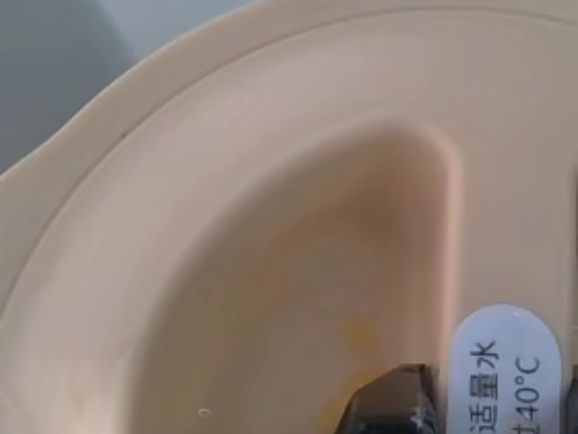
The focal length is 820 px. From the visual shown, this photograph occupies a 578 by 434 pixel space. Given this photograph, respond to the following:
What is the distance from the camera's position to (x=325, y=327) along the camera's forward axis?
0.116 meters

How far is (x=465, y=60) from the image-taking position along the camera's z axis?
0.358 ft

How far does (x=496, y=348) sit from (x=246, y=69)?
1.93 inches

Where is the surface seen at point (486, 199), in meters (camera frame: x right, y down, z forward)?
(0.024, -0.002, 0.100)

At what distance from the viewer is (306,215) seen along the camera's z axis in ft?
0.364

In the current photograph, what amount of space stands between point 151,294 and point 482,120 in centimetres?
4.6

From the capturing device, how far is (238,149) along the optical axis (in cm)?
10.7

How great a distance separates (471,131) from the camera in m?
0.104

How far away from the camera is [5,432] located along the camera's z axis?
0.096 metres

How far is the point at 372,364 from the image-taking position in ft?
0.367

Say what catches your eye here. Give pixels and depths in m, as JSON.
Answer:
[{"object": "cream lid", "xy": [508, 244], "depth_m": 0.097}]

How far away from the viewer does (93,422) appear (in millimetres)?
95

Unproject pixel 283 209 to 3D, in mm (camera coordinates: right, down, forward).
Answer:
(-1, -1, 109)

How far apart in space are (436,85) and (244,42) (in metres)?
0.026

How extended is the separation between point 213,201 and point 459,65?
3.6 centimetres
